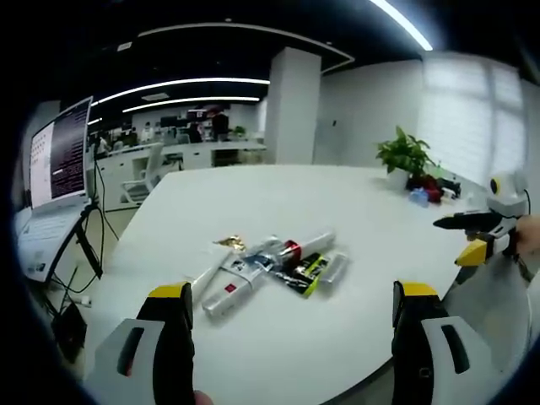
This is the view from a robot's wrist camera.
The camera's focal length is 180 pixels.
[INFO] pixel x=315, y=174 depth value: 103 cm
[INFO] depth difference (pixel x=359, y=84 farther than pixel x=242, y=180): 156 cm
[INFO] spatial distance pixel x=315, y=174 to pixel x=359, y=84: 259 cm
